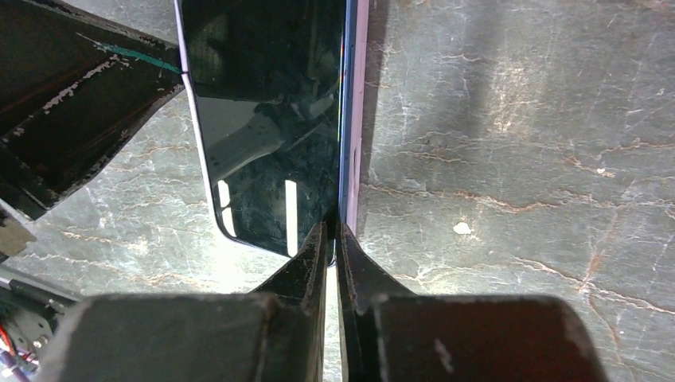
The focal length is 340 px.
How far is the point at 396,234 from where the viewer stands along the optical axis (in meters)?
0.163

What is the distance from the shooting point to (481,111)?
5.05 inches

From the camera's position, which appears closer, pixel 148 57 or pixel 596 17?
pixel 596 17

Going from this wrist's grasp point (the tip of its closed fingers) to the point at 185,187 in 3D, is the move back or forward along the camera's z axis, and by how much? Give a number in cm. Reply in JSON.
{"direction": "forward", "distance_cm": 4.2}

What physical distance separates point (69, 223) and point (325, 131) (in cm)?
21.7

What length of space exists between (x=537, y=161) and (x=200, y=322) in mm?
135

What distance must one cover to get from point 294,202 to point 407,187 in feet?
0.168

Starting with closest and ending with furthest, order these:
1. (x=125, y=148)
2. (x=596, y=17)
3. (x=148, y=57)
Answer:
(x=596, y=17) → (x=148, y=57) → (x=125, y=148)

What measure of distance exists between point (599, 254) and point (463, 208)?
5.6cm

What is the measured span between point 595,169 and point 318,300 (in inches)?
4.54

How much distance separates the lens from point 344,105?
0.434 feet

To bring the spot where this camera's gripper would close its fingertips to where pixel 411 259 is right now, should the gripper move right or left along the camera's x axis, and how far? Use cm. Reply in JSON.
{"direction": "right", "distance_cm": 3.8}

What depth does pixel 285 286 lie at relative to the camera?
0.082 meters

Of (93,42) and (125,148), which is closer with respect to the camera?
(93,42)

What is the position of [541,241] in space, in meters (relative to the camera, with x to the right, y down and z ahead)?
(0.086, 0.021, 0.143)

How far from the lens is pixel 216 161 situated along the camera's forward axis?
6.48 inches

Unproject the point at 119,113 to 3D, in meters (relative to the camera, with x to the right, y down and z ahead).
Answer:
(-0.079, -0.029, 0.125)

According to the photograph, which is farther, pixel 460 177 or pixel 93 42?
pixel 460 177

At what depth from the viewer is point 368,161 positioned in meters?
0.151

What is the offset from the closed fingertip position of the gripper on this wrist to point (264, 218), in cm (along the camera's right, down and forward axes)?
(-3.3, -0.4, 1.9)

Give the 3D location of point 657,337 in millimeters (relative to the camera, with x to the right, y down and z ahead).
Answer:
(137, 62, 146)

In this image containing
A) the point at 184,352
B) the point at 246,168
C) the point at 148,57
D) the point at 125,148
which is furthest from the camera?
the point at 125,148

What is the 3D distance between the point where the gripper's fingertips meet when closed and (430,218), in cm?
4.5

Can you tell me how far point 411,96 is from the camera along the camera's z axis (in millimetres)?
134

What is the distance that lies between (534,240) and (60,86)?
0.183 metres

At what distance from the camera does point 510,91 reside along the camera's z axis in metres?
0.123

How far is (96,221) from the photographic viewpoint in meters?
0.230
